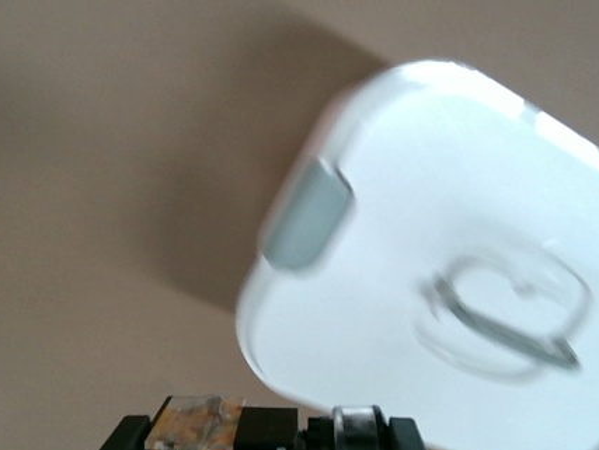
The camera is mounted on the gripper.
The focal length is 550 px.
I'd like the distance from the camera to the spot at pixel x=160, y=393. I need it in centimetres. 52.3 centimetres from the camera.
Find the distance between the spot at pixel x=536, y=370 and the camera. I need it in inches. It's about 15.4 inches away.
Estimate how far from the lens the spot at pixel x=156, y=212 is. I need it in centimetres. About 46.0 centimetres from the camera.
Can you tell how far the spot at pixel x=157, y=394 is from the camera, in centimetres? It's roughly 52.3 centimetres from the lens.
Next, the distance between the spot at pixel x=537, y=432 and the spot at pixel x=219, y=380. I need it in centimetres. roughly 28.9 centimetres
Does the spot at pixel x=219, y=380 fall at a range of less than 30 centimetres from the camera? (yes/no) No
